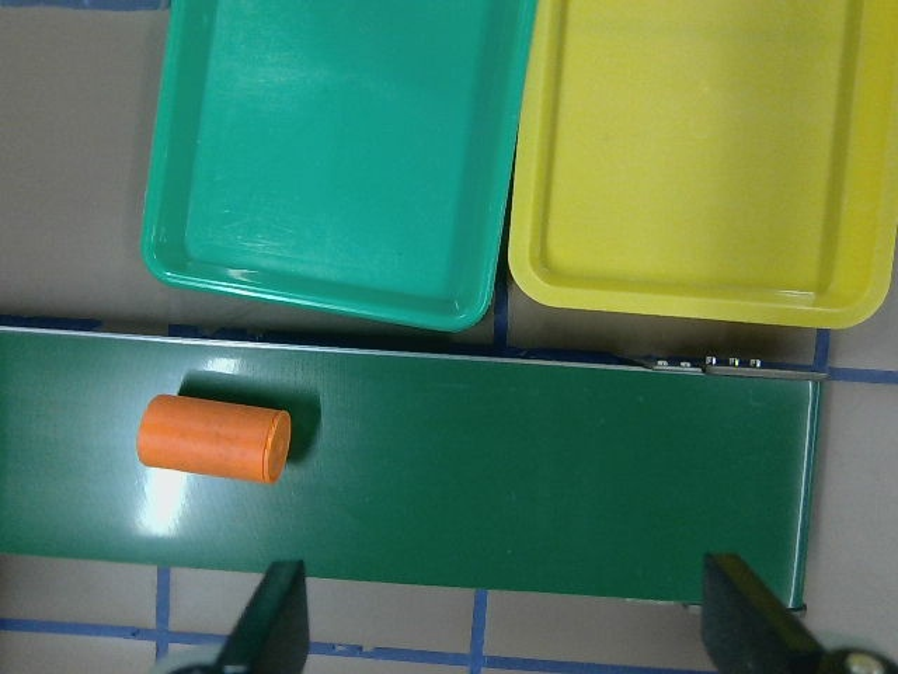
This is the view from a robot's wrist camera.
Q1. Estimate the position of the labelled orange cylinder with respect to the gripper's fingertips: three numbers x, y, z in meters, camera axes x right, y up, z backward.
A1. (-0.173, -0.002, -0.241)

